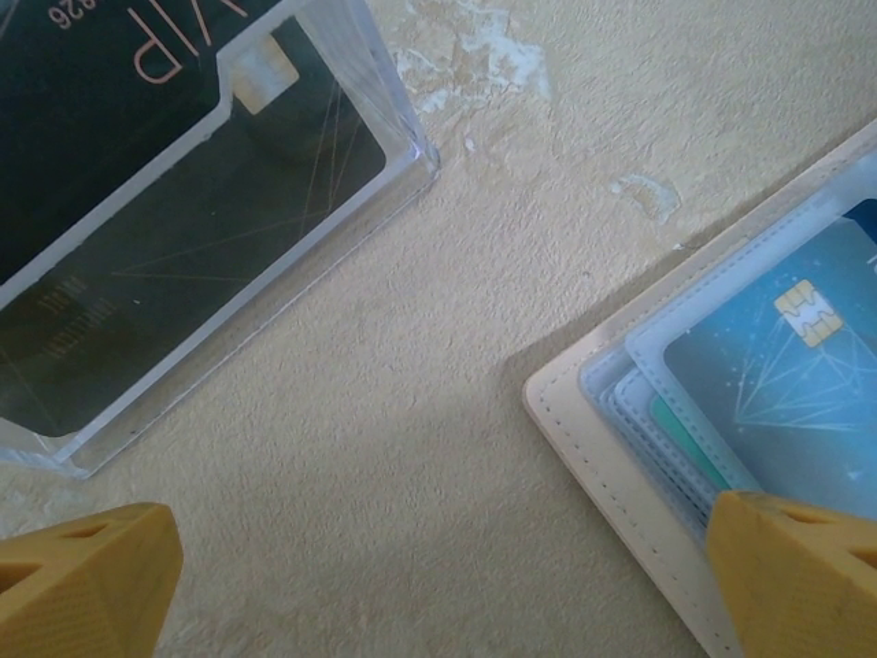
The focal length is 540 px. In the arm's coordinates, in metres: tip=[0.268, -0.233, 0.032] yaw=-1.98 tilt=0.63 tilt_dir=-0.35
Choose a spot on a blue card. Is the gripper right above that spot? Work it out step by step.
Blue card: pixel (777, 366)
Going straight down, the gripper lands at: (440, 505)
Error right in the image: about 0.063 m
Error up in the image: about 0.027 m
Image right, in the arm's axes = (cos(yaw), sin(yaw)) = (cos(-1.98), sin(-1.98)) = (-0.398, -0.917)
Image up, in the arm's axes = (-sin(yaw), cos(yaw)) = (0.917, -0.398)
Move = error right * image right + error up * image up = 0.063 * (-0.398, -0.917) + 0.027 * (0.917, -0.398) = (0.000, -0.069) m
Target = tip + move = (0.268, -0.233) + (0.000, -0.069) = (0.268, -0.302) m
Length of the move = sqrt(0.000^2 + (-0.069)^2) = 0.069 m
Lined up (within 0.02 m)? 0.069 >= 0.02, so no
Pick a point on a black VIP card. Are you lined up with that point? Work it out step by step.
Black VIP card: pixel (256, 185)
Going straight down, the gripper lands at: (440, 505)
Error right in the image: about -0.034 m
Error up in the image: about 0.061 m
Image right, in the arm's axes = (cos(yaw), sin(yaw)) = (cos(-1.98), sin(-1.98)) = (-0.398, -0.917)
Image up, in the arm's axes = (-sin(yaw), cos(yaw)) = (0.917, -0.398)
Move = error right * image right + error up * image up = -0.034 * (-0.398, -0.917) + 0.061 * (0.917, -0.398) = (0.069, 0.007) m
Target = tip + move = (0.268, -0.233) + (0.069, 0.007) = (0.337, -0.226) m
Length of the move = sqrt(0.069^2 + 0.007^2) = 0.069 m
Lined up (within 0.02 m)? 0.069 >= 0.02, so no
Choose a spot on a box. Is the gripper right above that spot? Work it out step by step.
Box: pixel (202, 151)
Going straight down, the gripper lands at: (440, 505)
Error right in the image: about -0.040 m
Error up in the image: about 0.062 m
Image right, in the arm's axes = (cos(yaw), sin(yaw)) = (cos(-1.98), sin(-1.98)) = (-0.398, -0.917)
Image up, in the arm's axes = (-sin(yaw), cos(yaw)) = (0.917, -0.398)
Move = error right * image right + error up * image up = -0.040 * (-0.398, -0.917) + 0.062 * (0.917, -0.398) = (0.073, 0.012) m
Target = tip + move = (0.268, -0.233) + (0.073, 0.012) = (0.341, -0.221) m
Length of the move = sqrt(0.073^2 + 0.012^2) = 0.074 m
Lined up (within 0.02 m)? 0.074 >= 0.02, so no
